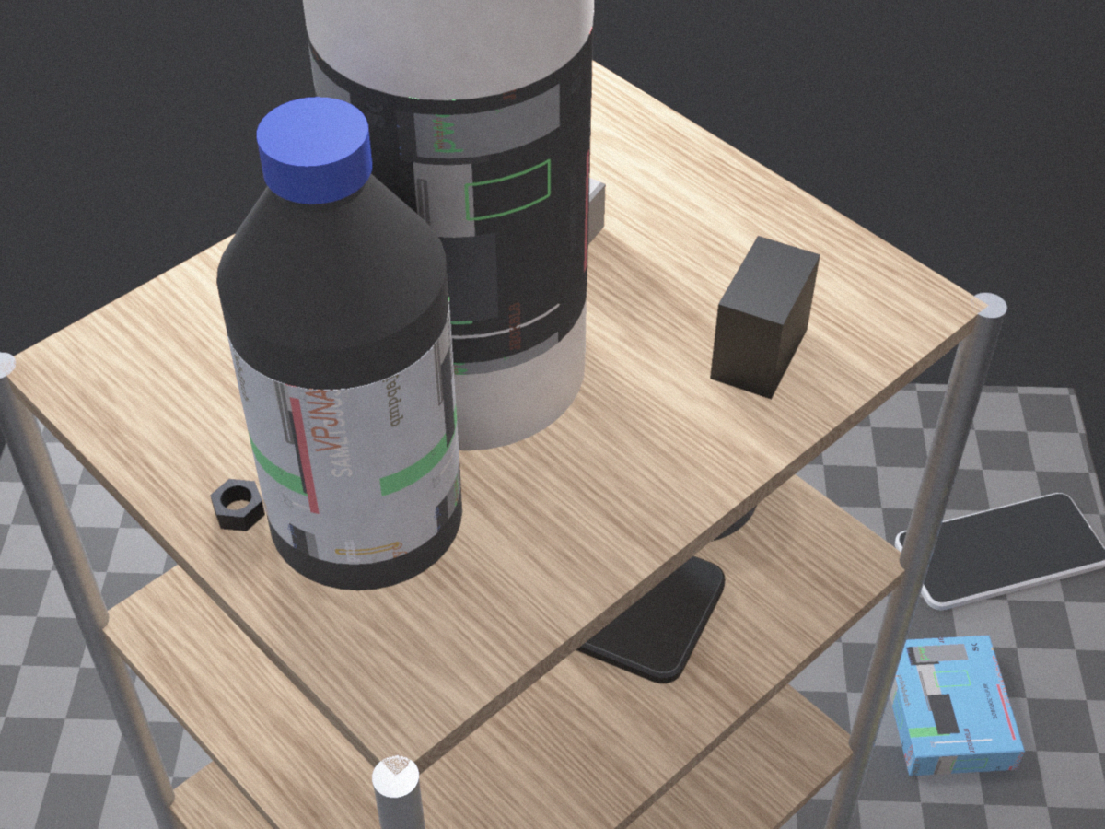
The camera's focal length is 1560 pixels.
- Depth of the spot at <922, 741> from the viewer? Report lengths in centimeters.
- approx. 104.1 cm
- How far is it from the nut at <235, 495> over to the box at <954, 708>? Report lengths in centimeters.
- approx. 66.3 cm
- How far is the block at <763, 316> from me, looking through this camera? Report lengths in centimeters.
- approx. 55.4 cm
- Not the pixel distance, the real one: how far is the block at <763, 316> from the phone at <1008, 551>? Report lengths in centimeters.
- approx. 68.4 cm
